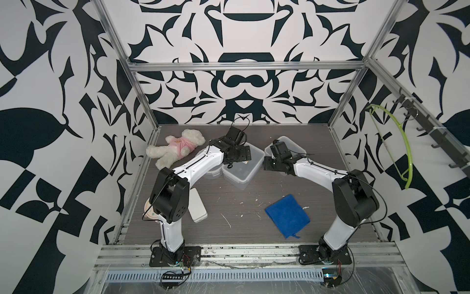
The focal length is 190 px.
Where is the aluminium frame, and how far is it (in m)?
(383, 254), 0.774 m
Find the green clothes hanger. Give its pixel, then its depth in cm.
(403, 177), 70.8 cm
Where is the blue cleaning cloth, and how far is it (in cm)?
(288, 215), 85.1 cm
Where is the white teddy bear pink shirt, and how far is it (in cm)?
(174, 148), 100.0 cm
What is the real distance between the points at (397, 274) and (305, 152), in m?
0.59
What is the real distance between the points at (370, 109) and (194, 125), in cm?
98.5
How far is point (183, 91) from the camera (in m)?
1.07
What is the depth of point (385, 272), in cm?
71.7
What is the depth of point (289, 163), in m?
0.68
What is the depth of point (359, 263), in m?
0.74
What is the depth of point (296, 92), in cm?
110.3
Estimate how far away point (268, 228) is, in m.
0.82
